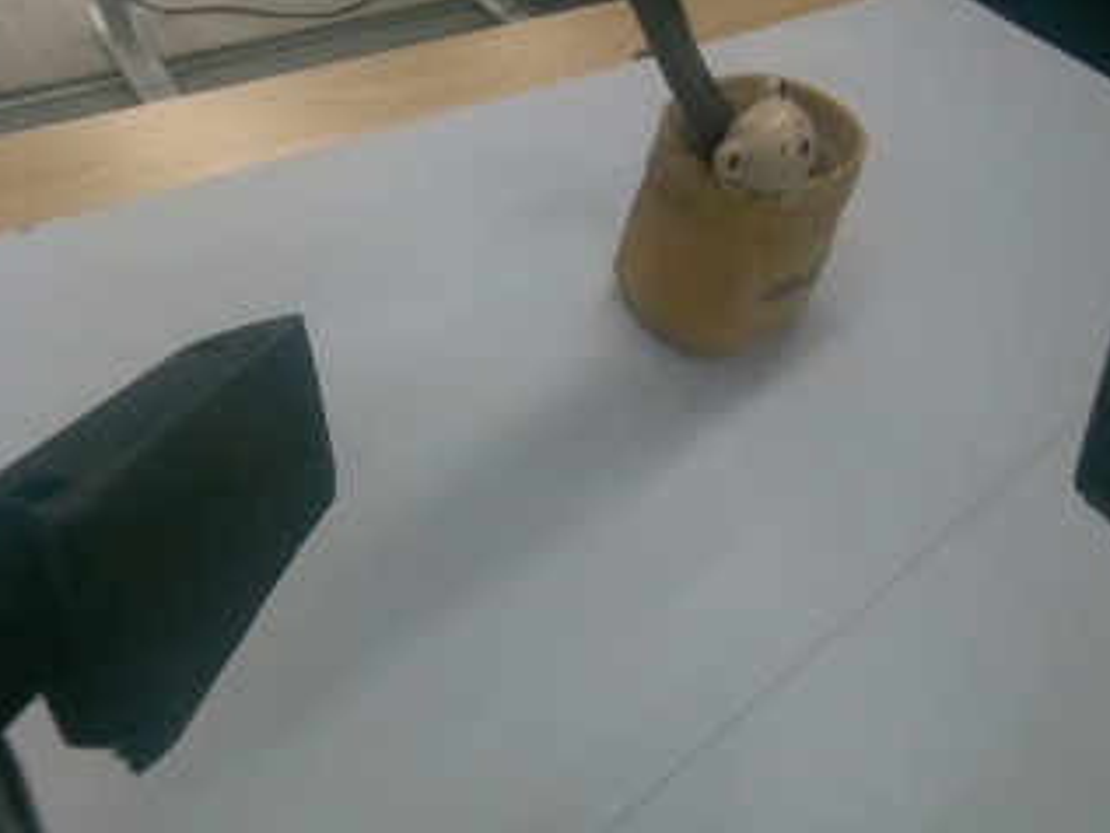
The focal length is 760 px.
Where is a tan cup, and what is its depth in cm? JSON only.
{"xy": [719, 260], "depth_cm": 26.1}
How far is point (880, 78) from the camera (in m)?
0.462
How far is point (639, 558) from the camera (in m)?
0.242
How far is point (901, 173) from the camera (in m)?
0.401
